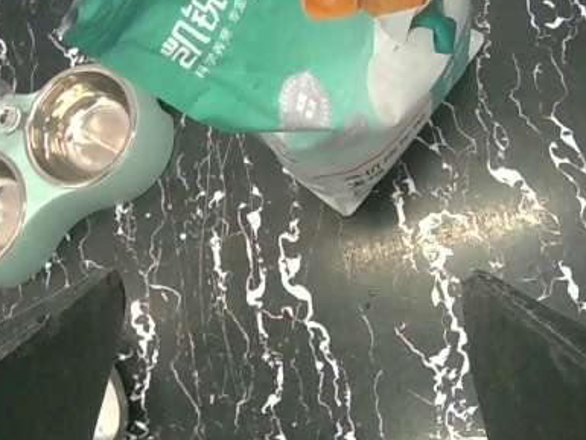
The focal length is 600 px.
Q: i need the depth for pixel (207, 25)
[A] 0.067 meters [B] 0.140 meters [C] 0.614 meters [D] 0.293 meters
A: [D] 0.293 meters
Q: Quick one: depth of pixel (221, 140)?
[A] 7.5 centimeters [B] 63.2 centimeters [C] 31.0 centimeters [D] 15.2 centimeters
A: [B] 63.2 centimeters
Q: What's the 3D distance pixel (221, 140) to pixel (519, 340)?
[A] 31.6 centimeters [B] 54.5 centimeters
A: [B] 54.5 centimeters
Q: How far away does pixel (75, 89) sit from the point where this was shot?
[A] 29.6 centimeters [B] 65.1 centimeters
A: [B] 65.1 centimeters
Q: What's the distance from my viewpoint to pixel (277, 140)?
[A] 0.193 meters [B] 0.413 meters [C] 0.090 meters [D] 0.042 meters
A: [B] 0.413 meters
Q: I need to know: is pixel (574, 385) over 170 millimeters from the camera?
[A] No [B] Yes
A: [A] No
